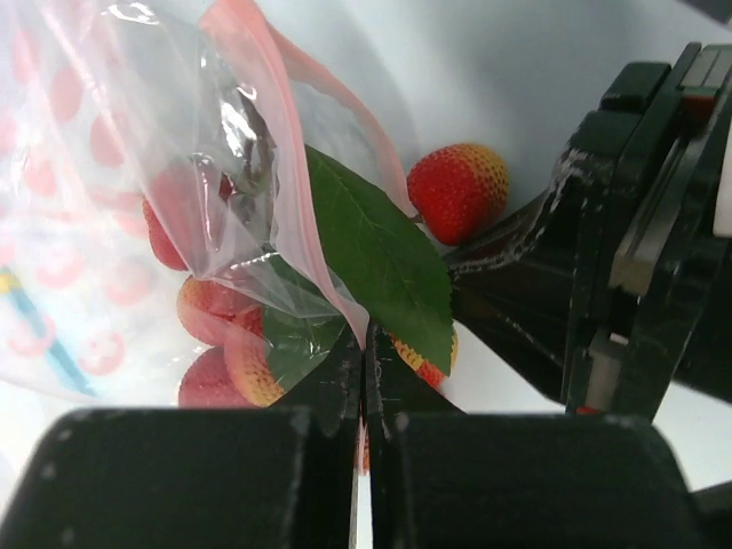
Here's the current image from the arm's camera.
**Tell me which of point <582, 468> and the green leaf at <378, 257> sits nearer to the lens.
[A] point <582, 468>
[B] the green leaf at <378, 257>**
A

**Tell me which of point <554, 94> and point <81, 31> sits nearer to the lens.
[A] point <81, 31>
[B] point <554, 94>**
B

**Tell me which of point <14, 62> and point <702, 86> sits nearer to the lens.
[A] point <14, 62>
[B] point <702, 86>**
B

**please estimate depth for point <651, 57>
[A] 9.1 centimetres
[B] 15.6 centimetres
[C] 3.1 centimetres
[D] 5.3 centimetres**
B

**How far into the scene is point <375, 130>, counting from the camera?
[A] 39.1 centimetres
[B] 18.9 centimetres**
B

